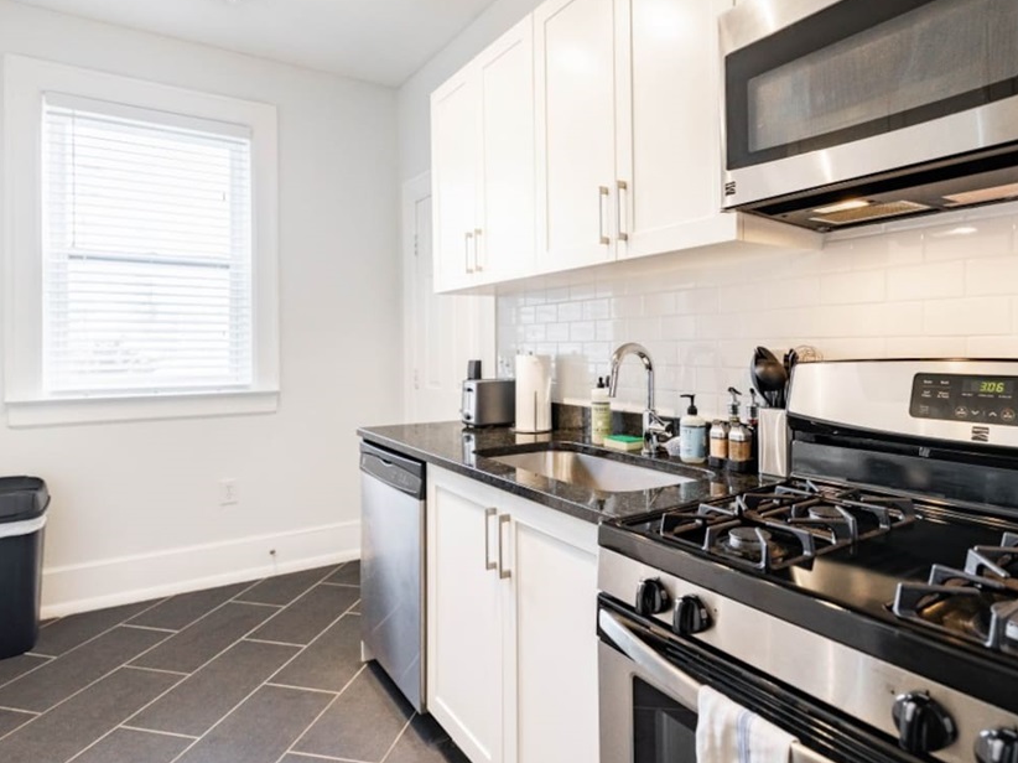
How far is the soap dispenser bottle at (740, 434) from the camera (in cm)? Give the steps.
Edge pixels: (738, 390), (738, 471)
True span ≈ 20.5 cm
Span in pixels = 471 - 390 = 81 px
Focal length ≈ 670 px
Distance = focal length × true span / span in pixels = 670 × 20.5 / 81 = 169.6 cm
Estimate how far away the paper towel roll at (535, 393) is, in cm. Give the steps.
Edge pixels: (533, 353), (532, 434)
True span ≈ 31.1 cm
Span in pixels = √((533 - 532)² + (434 - 353)²) = 81 px
Distance = focal length × true span / span in pixels = 670 × 31.1 / 81 = 257.2 cm
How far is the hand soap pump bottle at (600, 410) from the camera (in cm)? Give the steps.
Edge pixels: (600, 376), (600, 444)
True span ≈ 23.1 cm
Span in pixels = 444 - 376 = 68 px
Distance = focal length × true span / span in pixels = 670 × 23.1 / 68 = 227.6 cm
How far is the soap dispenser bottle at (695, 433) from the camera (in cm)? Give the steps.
Edge pixels: (694, 394), (692, 463)
True span ≈ 19.2 cm
Span in pixels = √((694 - 692)² + (463 - 394)²) = 69 px
Distance = focal length × true span / span in pixels = 670 × 19.2 / 69 = 186.4 cm
